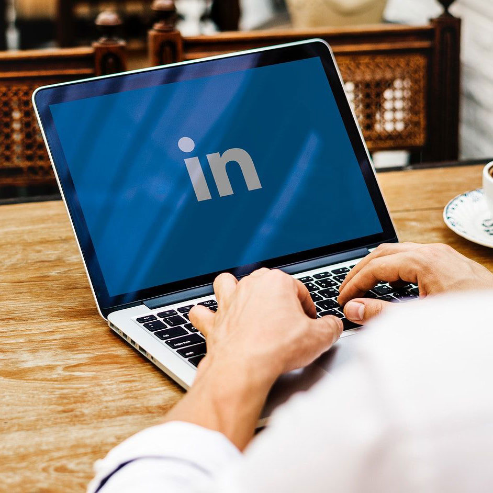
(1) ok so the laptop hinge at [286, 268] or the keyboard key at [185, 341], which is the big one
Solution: the laptop hinge
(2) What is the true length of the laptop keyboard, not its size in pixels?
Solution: ~0.243 m
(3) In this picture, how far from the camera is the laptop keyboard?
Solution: ~0.951 m
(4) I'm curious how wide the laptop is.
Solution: ~0.306 m
